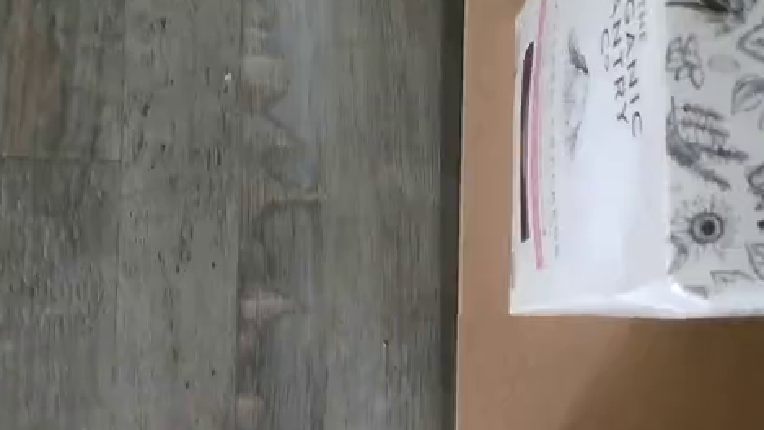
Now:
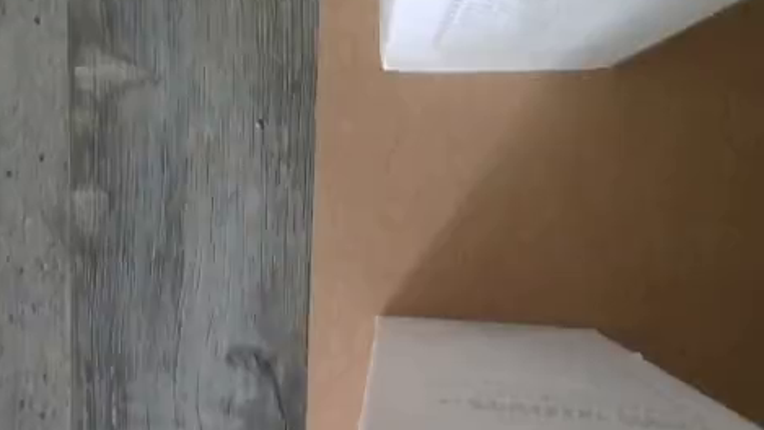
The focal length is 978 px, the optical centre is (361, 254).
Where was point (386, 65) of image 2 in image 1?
[512, 310]
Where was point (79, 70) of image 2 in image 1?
[244, 303]
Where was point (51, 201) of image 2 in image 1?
[219, 407]
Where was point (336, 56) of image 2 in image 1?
[473, 303]
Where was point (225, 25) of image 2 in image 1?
[359, 267]
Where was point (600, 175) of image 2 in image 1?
[674, 393]
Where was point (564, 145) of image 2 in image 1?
[646, 371]
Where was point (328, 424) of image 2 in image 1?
out of view
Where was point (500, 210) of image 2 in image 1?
[600, 420]
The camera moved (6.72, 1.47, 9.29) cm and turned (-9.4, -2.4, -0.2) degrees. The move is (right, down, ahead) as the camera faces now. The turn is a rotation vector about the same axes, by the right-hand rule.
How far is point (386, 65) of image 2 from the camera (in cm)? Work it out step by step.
Same point in image 1: (512, 310)
Lens distortion: small
Without the rotation = (512, 310) rotated by (9.4, 2.4, 0.2) degrees = (555, 149)
Disparity in x = 555 - 386 = 169 px
Pixels from centre = 555 - 361 = 194 px
Depth = (focal length × move right - pixels from centre × move ahead) / disparity = (978 × 6.72 - 194 × 9.29) / 169 = (6572.16 - 1802.26) / 169 = 4769.9 / 169 = 28.2 cm
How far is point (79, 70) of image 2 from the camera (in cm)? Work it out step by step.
Same point in image 1: (244, 303)
Lens distortion: small
Without the rotation = (244, 303) rotated by (9.4, 2.4, 0.2) degrees = (285, 142)
Disparity in x = 285 - 79 = 206 px
Pixels from centre = 285 - 361 = -76 px
Depth = (focal length × move right - pixels from centre × move ahead) / disparity = (978 × 6.72 - (-76) × 9.29) / 206 = (6572.16 - (-706.04)) / 206 = 7278.2 / 206 = 35.3 cm
